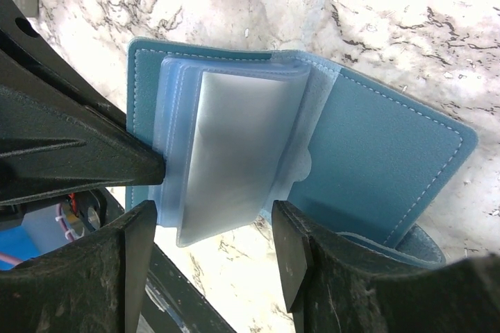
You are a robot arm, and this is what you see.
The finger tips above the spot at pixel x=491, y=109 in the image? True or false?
False.
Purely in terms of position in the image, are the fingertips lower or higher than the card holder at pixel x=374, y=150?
Lower.
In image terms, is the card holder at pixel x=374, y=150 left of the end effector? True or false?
False.
